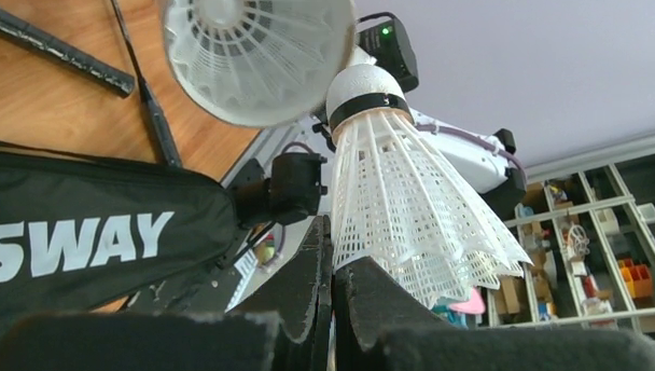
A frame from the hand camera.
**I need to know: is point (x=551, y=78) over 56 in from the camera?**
Nope

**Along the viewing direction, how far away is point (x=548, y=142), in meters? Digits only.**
0.847

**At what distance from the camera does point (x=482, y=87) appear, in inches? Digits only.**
32.3

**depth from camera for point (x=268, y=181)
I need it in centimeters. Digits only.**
65.2

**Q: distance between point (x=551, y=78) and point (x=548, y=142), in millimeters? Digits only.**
126

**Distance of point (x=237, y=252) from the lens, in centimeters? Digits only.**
65.8

